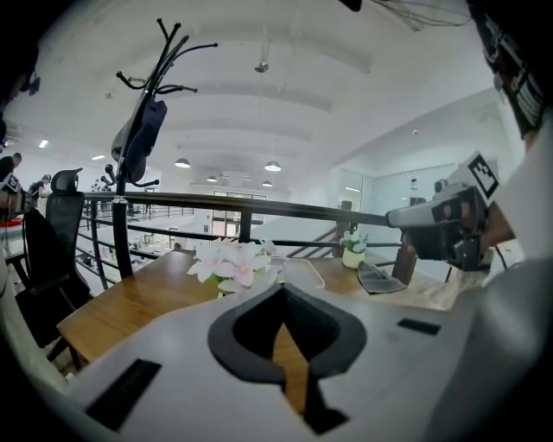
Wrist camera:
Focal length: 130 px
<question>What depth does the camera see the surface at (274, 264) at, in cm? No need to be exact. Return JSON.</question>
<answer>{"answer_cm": 52}</answer>
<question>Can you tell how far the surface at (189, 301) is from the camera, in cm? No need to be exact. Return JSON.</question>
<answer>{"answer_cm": 27}</answer>
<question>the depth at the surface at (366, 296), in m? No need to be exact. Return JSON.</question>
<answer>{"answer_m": 0.35}</answer>
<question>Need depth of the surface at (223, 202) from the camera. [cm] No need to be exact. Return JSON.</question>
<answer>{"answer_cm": 67}</answer>
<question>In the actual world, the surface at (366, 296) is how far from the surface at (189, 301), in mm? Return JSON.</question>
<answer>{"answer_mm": 537}</answer>
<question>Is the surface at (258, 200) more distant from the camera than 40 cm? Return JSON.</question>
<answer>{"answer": true}</answer>
